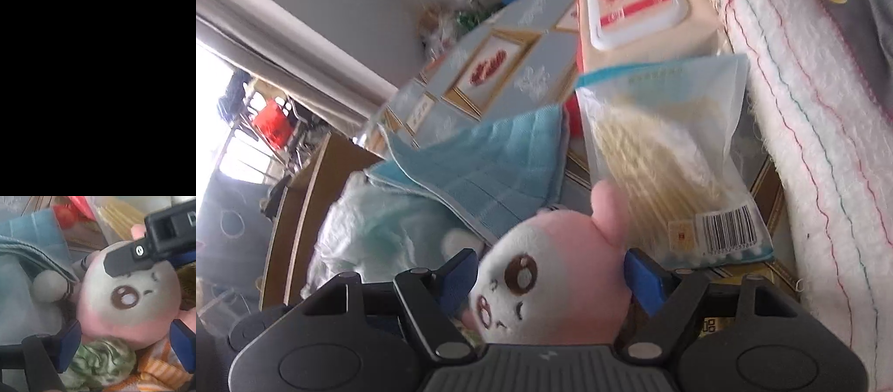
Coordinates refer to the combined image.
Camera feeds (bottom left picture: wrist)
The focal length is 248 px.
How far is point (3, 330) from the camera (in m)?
0.137
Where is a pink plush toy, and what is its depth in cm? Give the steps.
Position in the image: (128, 303)
Endpoints: (76, 310), (179, 282)
Span in the image = sqrt((179 - 76)^2 + (310 - 282)^2) = 107 px
Actual span: about 8.0 cm
Distance = focal length * actual span / span in the image = 248 * 8.0 / 107 = 18.5 cm
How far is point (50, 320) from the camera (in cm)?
17.5
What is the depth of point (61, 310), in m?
0.191
